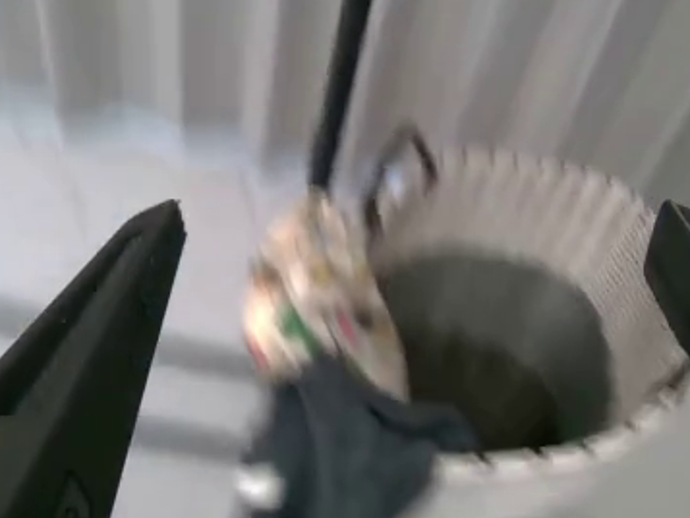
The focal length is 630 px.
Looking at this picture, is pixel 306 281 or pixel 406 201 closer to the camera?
pixel 306 281

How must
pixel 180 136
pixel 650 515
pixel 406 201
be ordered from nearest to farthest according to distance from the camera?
1. pixel 406 201
2. pixel 650 515
3. pixel 180 136

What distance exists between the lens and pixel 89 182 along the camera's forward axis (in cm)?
121.4

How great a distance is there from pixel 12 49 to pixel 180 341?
73.9 centimetres

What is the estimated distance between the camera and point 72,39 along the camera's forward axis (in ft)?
3.97

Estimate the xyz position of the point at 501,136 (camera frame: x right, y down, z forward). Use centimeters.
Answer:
(32.4, -25.5, 127.8)

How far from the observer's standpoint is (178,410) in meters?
0.93

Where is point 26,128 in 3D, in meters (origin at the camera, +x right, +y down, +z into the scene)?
(-0.645, -0.265, 1.277)

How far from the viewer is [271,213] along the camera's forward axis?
125.4cm

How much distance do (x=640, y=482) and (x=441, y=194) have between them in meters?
0.61

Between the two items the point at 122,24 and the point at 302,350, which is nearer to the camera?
the point at 302,350

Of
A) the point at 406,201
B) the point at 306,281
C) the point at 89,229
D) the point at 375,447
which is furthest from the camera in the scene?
the point at 89,229

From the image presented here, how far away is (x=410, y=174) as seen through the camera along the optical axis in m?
0.65

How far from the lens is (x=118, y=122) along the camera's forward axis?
134.8 centimetres

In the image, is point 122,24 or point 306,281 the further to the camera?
point 122,24

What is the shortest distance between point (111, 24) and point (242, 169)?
37.6 cm

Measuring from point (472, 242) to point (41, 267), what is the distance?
0.71 meters

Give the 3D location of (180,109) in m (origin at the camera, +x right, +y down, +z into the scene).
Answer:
(-0.340, -0.312, 1.302)

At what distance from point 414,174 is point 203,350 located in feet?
1.66

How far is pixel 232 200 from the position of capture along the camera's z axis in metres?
1.26

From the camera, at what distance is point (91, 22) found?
47.43 inches

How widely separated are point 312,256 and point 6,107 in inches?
44.28

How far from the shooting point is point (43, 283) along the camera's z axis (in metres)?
1.03
